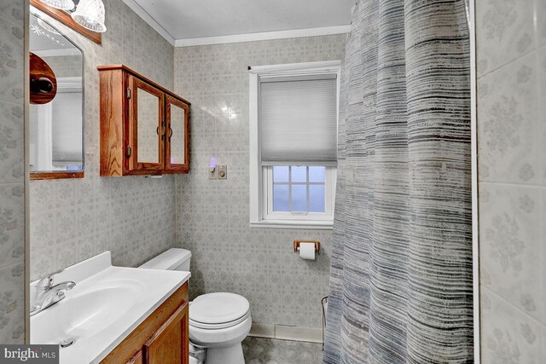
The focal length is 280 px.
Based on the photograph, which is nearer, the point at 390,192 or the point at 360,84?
the point at 390,192

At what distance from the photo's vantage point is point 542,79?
368 millimetres

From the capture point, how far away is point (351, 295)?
0.99 m

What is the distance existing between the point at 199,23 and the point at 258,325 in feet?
7.80

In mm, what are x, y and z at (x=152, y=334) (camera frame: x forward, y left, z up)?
(1179, 502, -635)

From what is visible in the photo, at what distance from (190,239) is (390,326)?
1.90m

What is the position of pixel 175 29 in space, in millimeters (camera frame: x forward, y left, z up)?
(2191, 755, 1180)

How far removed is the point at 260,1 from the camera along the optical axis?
6.06 ft

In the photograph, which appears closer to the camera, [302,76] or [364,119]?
[364,119]

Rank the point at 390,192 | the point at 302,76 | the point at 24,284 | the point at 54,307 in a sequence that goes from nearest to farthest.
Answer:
the point at 24,284
the point at 390,192
the point at 54,307
the point at 302,76

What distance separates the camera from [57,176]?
1.28m

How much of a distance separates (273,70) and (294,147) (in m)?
0.63

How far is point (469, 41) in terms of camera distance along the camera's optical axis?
0.57m

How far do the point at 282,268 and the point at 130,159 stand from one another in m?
1.37

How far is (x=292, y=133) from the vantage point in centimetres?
228

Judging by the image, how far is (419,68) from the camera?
61 cm

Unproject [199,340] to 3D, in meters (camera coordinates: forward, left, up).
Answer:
(1.69, 0.44, -0.94)

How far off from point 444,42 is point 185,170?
1947mm

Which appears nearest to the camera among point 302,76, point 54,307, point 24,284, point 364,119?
point 24,284

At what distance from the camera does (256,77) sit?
226cm

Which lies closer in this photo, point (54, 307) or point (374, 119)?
point (374, 119)

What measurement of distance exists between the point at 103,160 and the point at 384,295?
1490 millimetres

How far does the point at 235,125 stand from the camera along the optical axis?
2295 millimetres
